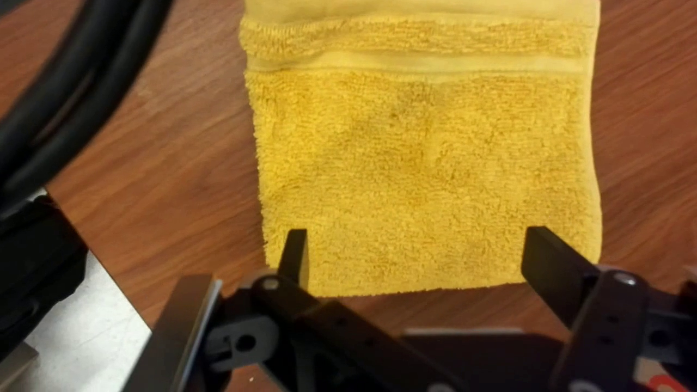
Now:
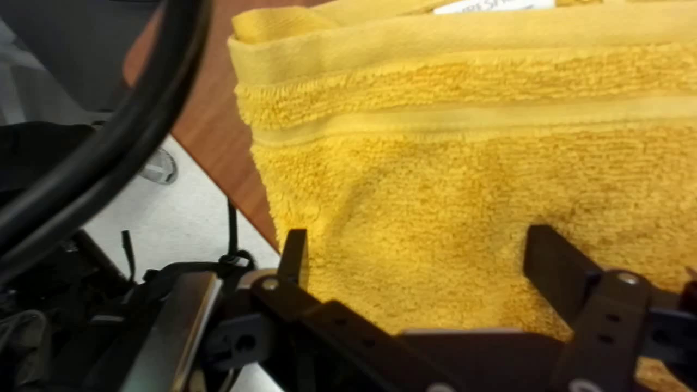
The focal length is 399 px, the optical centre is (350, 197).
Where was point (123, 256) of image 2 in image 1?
out of view
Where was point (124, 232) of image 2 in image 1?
out of view
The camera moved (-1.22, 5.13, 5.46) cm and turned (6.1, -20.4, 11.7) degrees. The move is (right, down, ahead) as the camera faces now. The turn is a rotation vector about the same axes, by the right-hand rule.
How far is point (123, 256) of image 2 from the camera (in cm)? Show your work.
Match in image 1: out of view, so can't triangulate
Depth by eye ≈ 109.2 cm
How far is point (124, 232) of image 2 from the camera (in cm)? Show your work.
Match in image 1: out of view, so can't triangulate
Depth by eye ≈ 106.8 cm
